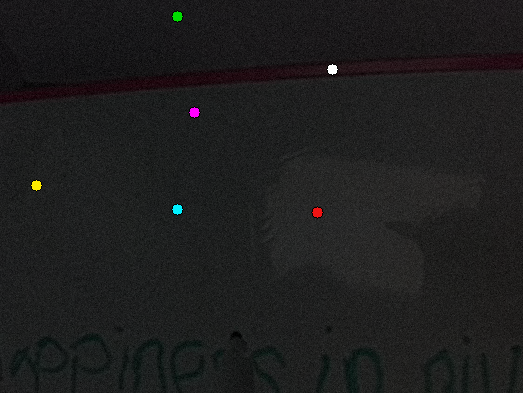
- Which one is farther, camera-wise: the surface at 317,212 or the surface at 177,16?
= surface at 177,16
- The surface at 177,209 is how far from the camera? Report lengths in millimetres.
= 263
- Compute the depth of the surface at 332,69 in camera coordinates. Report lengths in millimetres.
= 231
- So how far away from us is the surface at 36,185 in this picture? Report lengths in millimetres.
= 292
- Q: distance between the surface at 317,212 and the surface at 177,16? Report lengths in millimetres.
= 556
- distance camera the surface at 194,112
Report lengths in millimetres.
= 255
